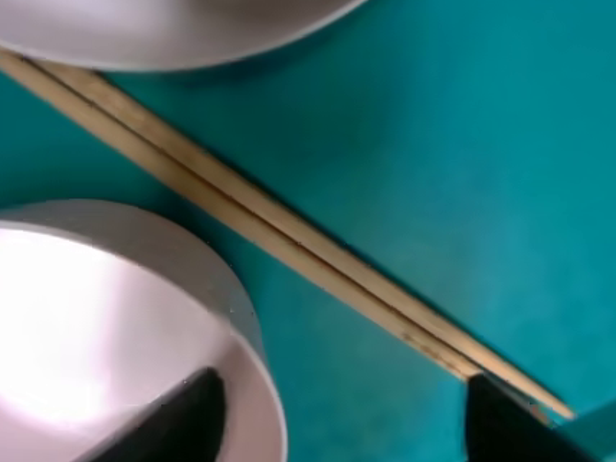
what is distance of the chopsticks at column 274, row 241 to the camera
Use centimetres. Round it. 14 cm.
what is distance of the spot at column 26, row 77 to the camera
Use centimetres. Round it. 13 cm.
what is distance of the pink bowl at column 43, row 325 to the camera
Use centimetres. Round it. 15 cm.
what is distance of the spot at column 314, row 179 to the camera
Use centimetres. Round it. 14 cm.
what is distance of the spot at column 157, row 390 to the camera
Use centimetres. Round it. 16 cm.
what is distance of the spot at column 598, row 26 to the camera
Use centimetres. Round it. 12 cm.
